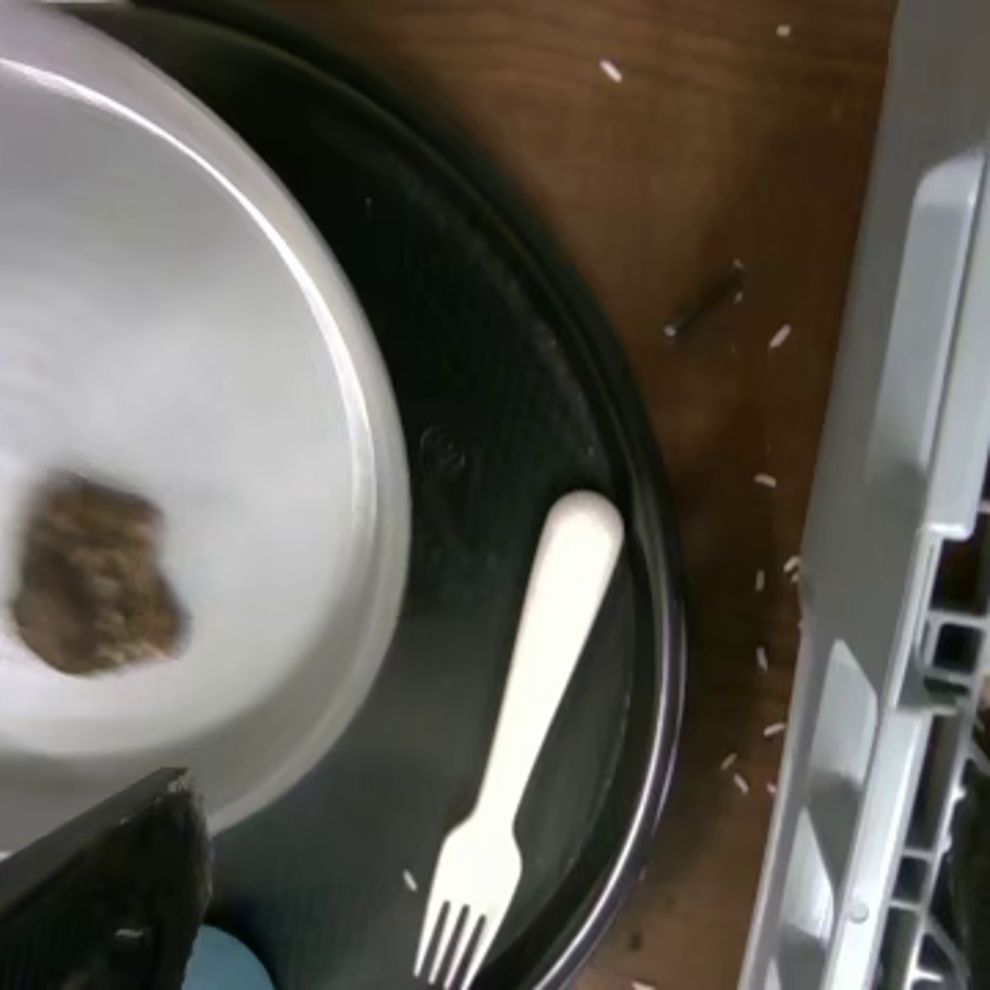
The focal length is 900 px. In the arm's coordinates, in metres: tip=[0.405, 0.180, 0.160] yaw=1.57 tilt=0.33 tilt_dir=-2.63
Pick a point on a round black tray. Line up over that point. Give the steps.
Round black tray: at (504, 358)
Where the gripper would land: (663, 543)
Gap right in the picture ≈ -0.046 m
Gap up in the picture ≈ 0.050 m
Picture right, in the arm's axes = (cos(yaw), sin(yaw)) = (cos(1.57), sin(1.57)) = (0.001, 1.000)
Picture up, in the arm's axes = (-sin(yaw), cos(yaw)) = (-1.000, 0.001)
Move = gap right × picture right + gap up × picture up = -0.046 × (0.001, 1.000) + 0.050 × (-1.000, 0.001) = (-0.050, -0.046) m
Target = tip + move = (0.405, 0.180) + (-0.050, -0.046) = (0.355, 0.134) m
Distance to move = √((-0.050)² + (-0.046)²) = 0.068 m
Already lined up (within 0.02 m)? 0.068 ≥ 0.02, so no
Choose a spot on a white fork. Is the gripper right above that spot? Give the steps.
White fork: at (584, 526)
Where the gripper would land: (663, 543)
Gap right in the picture ≈ -0.022 m
Gap up in the picture ≈ 0.004 m
Picture right, in the arm's axes = (cos(yaw), sin(yaw)) = (cos(1.57), sin(1.57)) = (0.001, 1.000)
Picture up, in the arm's axes = (-sin(yaw), cos(yaw)) = (-1.000, 0.001)
Move = gap right × picture right + gap up × picture up = -0.022 × (0.001, 1.000) + 0.004 × (-1.000, 0.001) = (-0.004, -0.022) m
Target = tip + move = (0.405, 0.180) + (-0.004, -0.022) = (0.401, 0.158) m
Distance to move = √((-0.004)² + (-0.022)²) = 0.022 m
Lined up (within 0.02 m)? 0.022 ≥ 0.02, so no
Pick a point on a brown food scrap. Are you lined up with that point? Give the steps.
Brown food scrap: at (100, 620)
Where the gripper would land: (663, 543)
Gap right in the picture ≈ -0.168 m
Gap up in the picture ≈ -0.028 m
Picture right, in the arm's axes = (cos(yaw), sin(yaw)) = (cos(1.57), sin(1.57)) = (0.001, 1.000)
Picture up, in the arm's axes = (-sin(yaw), cos(yaw)) = (-1.000, 0.001)
Move = gap right × picture right + gap up × picture up = -0.168 × (0.001, 1.000) + (-0.028) × (-1.000, 0.001) = (0.028, -0.168) m
Target = tip + move = (0.405, 0.180) + (0.028, -0.168) = (0.433, 0.012) m
Distance to move = √(0.028² + (-0.168)²) = 0.170 m
Lined up (within 0.02 m)? 0.170 ≥ 0.02, so no
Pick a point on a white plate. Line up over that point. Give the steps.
White plate: at (20, 290)
Where the gripper would land: (663, 543)
Gap right in the picture ≈ -0.179 m
Gap up in the picture ≈ 0.069 m
Picture right, in the arm's axes = (cos(yaw), sin(yaw)) = (cos(1.57), sin(1.57)) = (0.001, 1.000)
Picture up, in the arm's axes = (-sin(yaw), cos(yaw)) = (-1.000, 0.001)
Move = gap right × picture right + gap up × picture up = -0.179 × (0.001, 1.000) + 0.069 × (-1.000, 0.001) = (-0.069, -0.179) m
Target = tip + move = (0.405, 0.180) + (-0.069, -0.179) = (0.336, 0.001) m
Distance to move = √((-0.069)² + (-0.179)²) = 0.192 m
Already lined up (within 0.02 m)? 0.192 ≥ 0.02, so no
